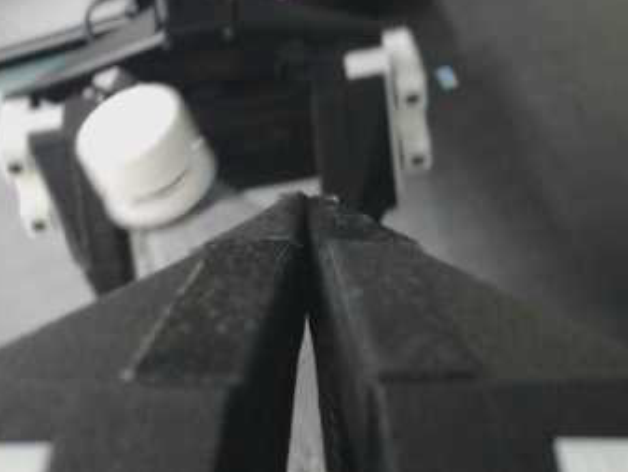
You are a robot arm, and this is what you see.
<question>Camera-to-point at (576,452) range (centimetres)? No need to be exact. Just the number.</question>
<answer>8</answer>
<question>Depth to the point at (146,420), please. I need it in centimetres. No need to be exact. Just the number.</question>
<answer>8</answer>
<question>Which is at less depth: the point at (32,77) or the point at (535,409)?</question>
<answer>point at (535,409)</answer>
<question>Where along the depth axis is the point at (515,452), counting from the camera (centimetres)? No need to be exact. Just the number.</question>
<answer>8</answer>
<question>In three-dimensional space, how far apart are the point at (576,452) and the point at (146,420) (centimetres)? No need to be exact. Just the number.</question>
<answer>3</answer>
